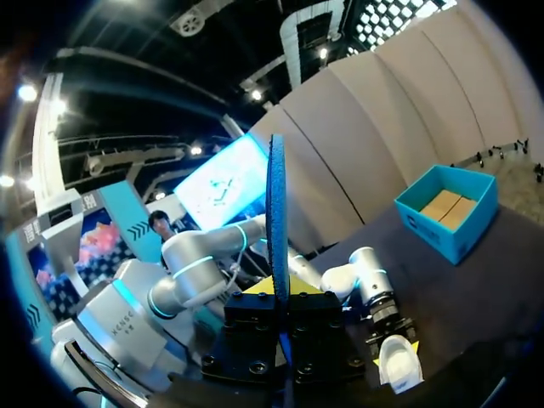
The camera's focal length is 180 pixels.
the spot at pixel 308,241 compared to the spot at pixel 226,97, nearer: the spot at pixel 308,241
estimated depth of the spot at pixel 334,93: 1.48 m
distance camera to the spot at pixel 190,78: 2.50 m
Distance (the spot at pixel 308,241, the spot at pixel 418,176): 1.65 m
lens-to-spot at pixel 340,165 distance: 1.79 m
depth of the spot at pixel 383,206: 1.79 m
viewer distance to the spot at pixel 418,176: 1.61 m
